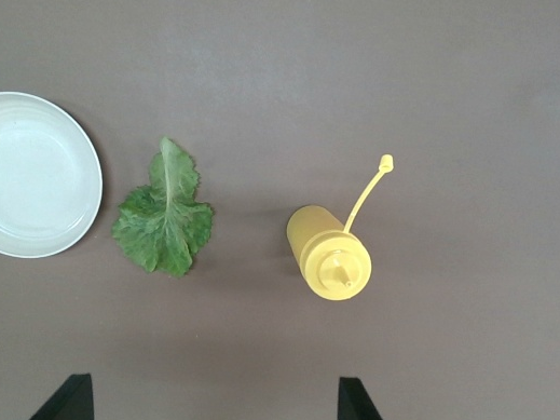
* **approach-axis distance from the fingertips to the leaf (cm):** 36.2
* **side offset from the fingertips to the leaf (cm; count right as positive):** -9.2
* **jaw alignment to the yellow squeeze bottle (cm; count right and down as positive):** 9.1, -1.1
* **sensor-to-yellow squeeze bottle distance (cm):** 37.2
